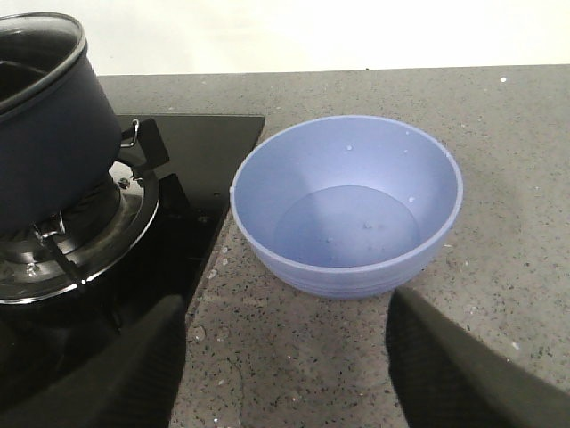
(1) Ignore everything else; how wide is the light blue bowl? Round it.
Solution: Around 14 cm.
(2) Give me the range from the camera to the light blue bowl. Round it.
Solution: Around 34 cm.
